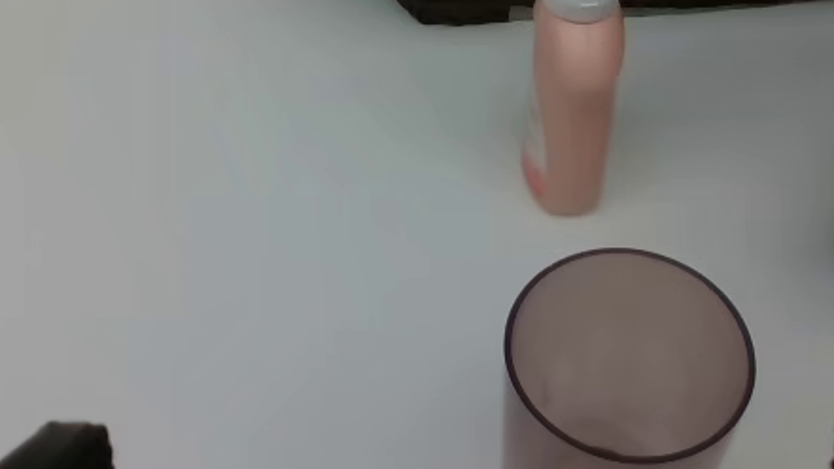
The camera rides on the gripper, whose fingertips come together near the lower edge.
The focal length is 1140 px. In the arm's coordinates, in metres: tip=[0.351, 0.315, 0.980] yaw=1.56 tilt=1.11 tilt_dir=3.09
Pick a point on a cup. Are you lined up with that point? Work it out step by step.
Cup: pixel (628, 403)
Spot straight below the gripper: below the image
Offset right in the image: about 0.079 m
Offset up in the image: about 0.134 m
Image right, in the arm's axes = (cos(yaw), sin(yaw)) = (cos(1.56), sin(1.56)) = (0.011, 1.000)
Image up, in the arm's axes = (-sin(yaw), cos(yaw)) = (-1.000, 0.011)
Move = offset right * image right + offset up * image up = 0.079 * (0.011, 1.000) + 0.134 * (-1.000, 0.011) = (-0.133, 0.080) m
Goal = tip + move = (0.351, 0.315) + (-0.133, 0.080) = (0.218, 0.395) m
Length of the move = sqrt((-0.133)^2 + 0.080^2) = 0.155 m
Lined up (within 0.02 m)? 0.155 >= 0.02, so no
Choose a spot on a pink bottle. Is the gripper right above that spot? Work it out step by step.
Pink bottle: pixel (579, 91)
Spot straight below the gripper: below the image
Offset right in the image: about 0.063 m
Offset up in the image: about 0.238 m
Image right, in the arm's axes = (cos(yaw), sin(yaw)) = (cos(1.56), sin(1.56)) = (0.011, 1.000)
Image up, in the arm's axes = (-sin(yaw), cos(yaw)) = (-1.000, 0.011)
Move = offset right * image right + offset up * image up = 0.063 * (0.011, 1.000) + 0.238 * (-1.000, 0.011) = (-0.237, 0.066) m
Goal = tip + move = (0.351, 0.315) + (-0.237, 0.066) = (0.114, 0.381) m
Length of the move = sqrt((-0.237)^2 + 0.066^2) = 0.246 m
Lined up (within 0.02 m)? 0.246 >= 0.02, so no
